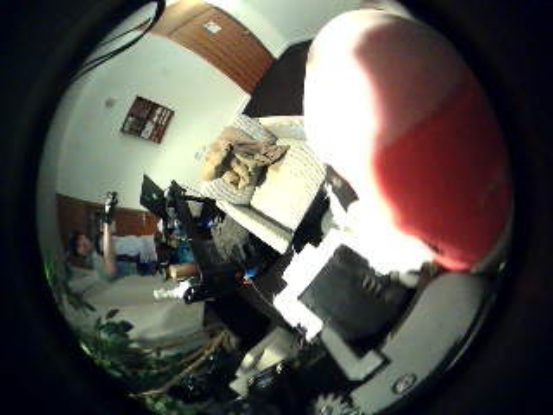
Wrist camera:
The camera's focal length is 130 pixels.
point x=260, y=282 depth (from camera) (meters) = 1.321
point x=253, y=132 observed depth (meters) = 0.875
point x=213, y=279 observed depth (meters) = 0.643
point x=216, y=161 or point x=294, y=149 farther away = point x=294, y=149
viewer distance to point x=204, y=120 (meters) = 1.787
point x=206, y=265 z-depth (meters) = 0.634
